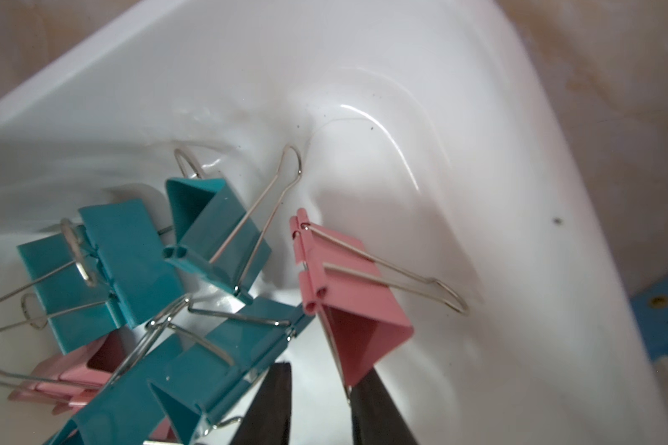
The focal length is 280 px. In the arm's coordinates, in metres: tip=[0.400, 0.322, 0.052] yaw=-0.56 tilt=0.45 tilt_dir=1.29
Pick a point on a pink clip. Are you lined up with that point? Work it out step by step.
Pink clip: pixel (377, 329)
Spot straight below the gripper: (328, 338)
Gap right in the picture: about 0.019 m
Gap up in the picture: about 0.020 m
Picture right, in the arm's axes = (cos(yaw), sin(yaw)) = (cos(-0.56), sin(-0.56)) = (0.847, -0.531)
Picture up, in the arm's axes = (-sin(yaw), cos(yaw)) = (0.531, 0.847)
Move = gap right * picture right + gap up * picture up = 0.019 * (0.847, -0.531) + 0.020 * (0.531, 0.847) = (0.027, 0.007) m
New position = tip + move = (0.400, 0.322) + (0.027, 0.007) = (0.427, 0.329) m
Length of the move = sqrt(0.027^2 + 0.007^2) = 0.028 m
Lined up (within 0.02 m)? 0.028 >= 0.02, so no
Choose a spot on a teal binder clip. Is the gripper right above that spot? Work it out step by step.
Teal binder clip: pixel (220, 249)
Spot straight below the gripper: (328, 338)
Gap right in the picture: about -0.032 m
Gap up in the picture: about 0.043 m
Picture right, in the arm's axes = (cos(yaw), sin(yaw)) = (cos(-0.56), sin(-0.56)) = (0.847, -0.531)
Picture up, in the arm's axes = (-sin(yaw), cos(yaw)) = (0.531, 0.847)
Move = gap right * picture right + gap up * picture up = -0.032 * (0.847, -0.531) + 0.043 * (0.531, 0.847) = (-0.004, 0.053) m
New position = tip + move = (0.400, 0.322) + (-0.004, 0.053) = (0.396, 0.375) m
Length of the move = sqrt((-0.004)^2 + 0.053^2) = 0.053 m
Lined up (within 0.02 m)? 0.053 >= 0.02, so no
